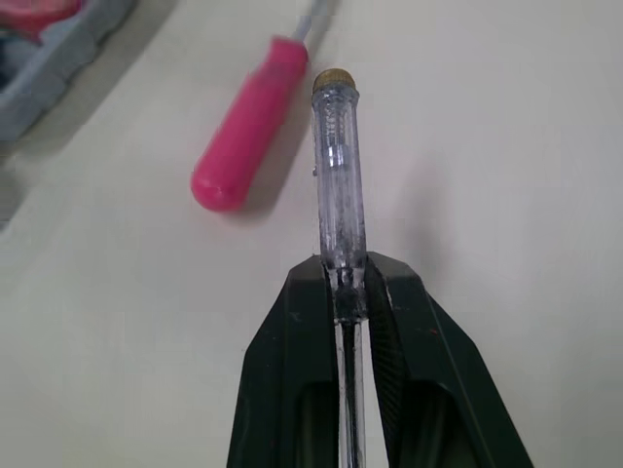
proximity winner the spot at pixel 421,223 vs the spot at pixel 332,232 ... The spot at pixel 332,232.
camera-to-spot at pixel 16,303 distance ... 0.15m.
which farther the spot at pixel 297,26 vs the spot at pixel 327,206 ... The spot at pixel 297,26.
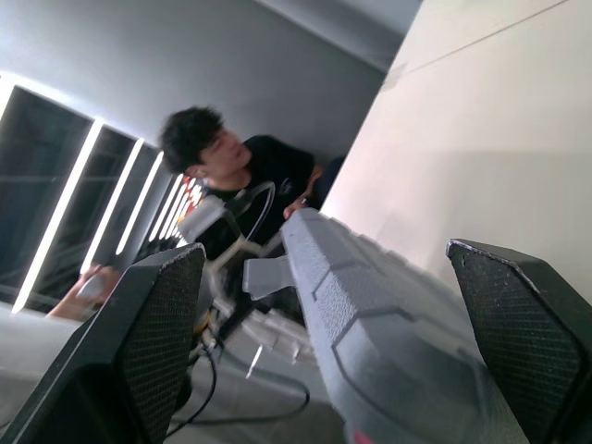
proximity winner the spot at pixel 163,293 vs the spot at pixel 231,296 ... The spot at pixel 163,293.
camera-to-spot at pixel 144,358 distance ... 0.06m.
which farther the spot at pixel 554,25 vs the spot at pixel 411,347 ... The spot at pixel 554,25.
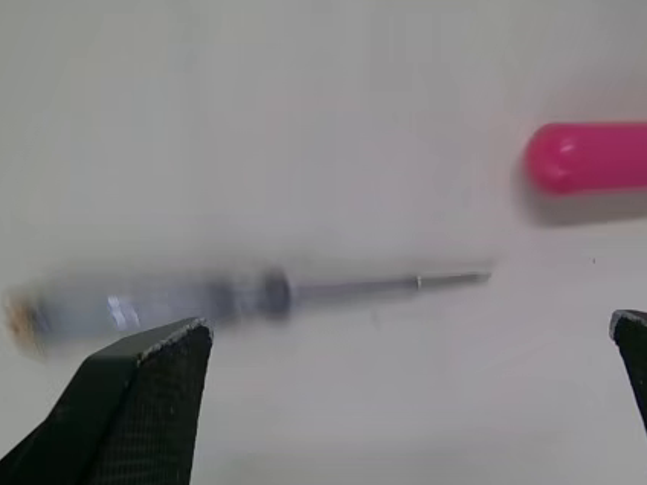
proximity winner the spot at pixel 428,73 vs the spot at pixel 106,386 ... The spot at pixel 106,386.
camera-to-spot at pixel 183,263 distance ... 0.17m.
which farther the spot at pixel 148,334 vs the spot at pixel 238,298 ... The spot at pixel 238,298.
